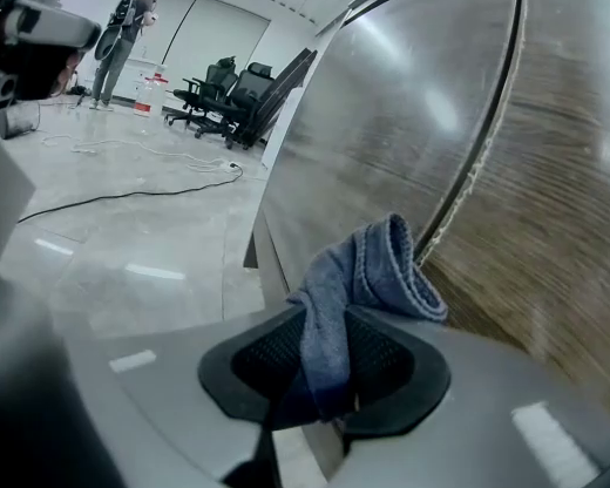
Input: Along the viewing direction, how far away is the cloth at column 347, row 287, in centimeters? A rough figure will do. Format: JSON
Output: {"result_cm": 11}
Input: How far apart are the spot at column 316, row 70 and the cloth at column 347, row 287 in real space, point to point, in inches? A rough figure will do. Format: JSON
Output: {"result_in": 16}
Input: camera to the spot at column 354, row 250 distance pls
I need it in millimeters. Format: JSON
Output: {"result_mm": 109}
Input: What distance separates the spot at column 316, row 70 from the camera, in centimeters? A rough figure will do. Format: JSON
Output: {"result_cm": 26}
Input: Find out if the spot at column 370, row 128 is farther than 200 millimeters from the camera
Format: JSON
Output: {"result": false}
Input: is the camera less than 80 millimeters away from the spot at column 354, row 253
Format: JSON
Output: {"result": false}
